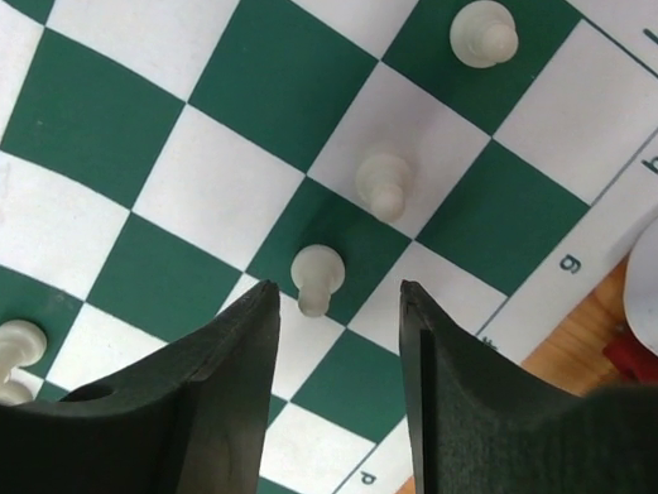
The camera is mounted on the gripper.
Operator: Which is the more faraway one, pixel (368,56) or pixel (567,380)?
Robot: pixel (567,380)
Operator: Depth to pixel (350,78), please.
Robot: 139 mm
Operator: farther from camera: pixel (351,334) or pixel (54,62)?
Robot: pixel (351,334)
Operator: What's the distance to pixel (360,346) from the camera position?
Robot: 178 mm
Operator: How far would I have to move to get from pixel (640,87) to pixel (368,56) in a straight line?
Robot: 73 mm
